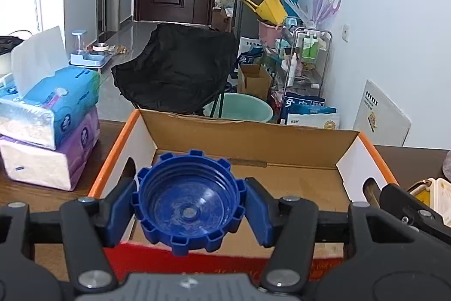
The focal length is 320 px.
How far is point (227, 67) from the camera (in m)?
1.50
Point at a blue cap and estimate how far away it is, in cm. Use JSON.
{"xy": [188, 200], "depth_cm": 14.6}
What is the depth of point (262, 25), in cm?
253.9
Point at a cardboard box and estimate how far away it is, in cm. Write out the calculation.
Location: (255, 80)
Opposite edges: (238, 75), (270, 85)
Apparent size = √((270 − 238)² + (85 − 75)²) = 34 px
True size ≈ 22.3 cm
Depth = focal length × true size / apparent size = 320 × 22.3 / 34 = 209.9 cm
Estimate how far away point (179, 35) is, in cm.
162.9
